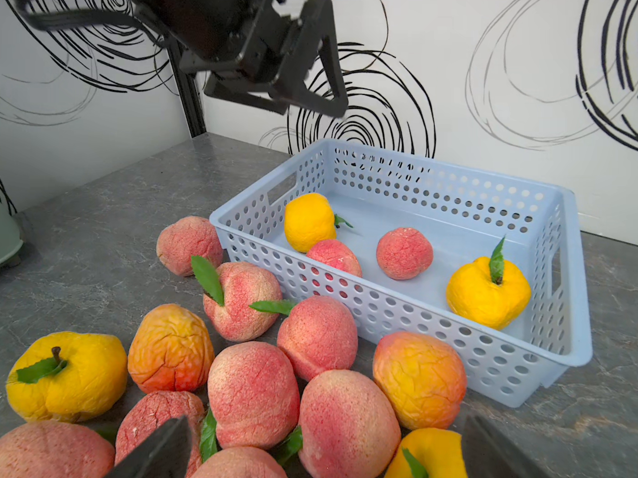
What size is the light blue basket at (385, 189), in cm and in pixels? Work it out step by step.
Actual span ≈ 34.5 cm
Edges: (271, 172), (589, 322)
Span in pixels = sqrt((589 - 271)^2 + (322 - 172)^2) = 352 px
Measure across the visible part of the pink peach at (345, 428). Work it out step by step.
Actual span ≈ 6.5 cm
Edges: (301, 428), (399, 429)
Span in pixels = sqrt((399 - 301)^2 + (429 - 428)^2) = 98 px
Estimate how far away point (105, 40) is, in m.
0.584
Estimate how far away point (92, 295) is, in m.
0.358
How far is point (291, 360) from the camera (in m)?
0.248
